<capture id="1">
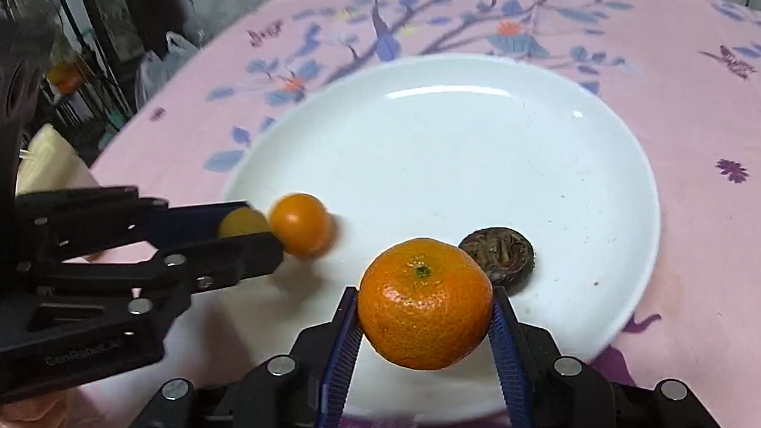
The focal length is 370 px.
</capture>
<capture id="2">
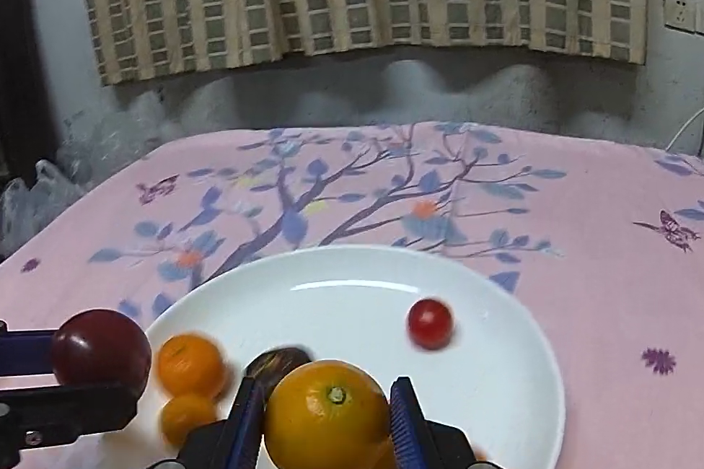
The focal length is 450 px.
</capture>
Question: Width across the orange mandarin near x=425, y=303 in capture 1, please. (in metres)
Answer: 0.041 m

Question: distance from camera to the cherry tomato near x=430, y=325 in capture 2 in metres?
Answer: It's roughly 0.267 m from the lens.

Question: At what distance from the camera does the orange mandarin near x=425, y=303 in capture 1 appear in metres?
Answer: The camera is 0.101 m from the orange mandarin near x=425, y=303 in capture 1.

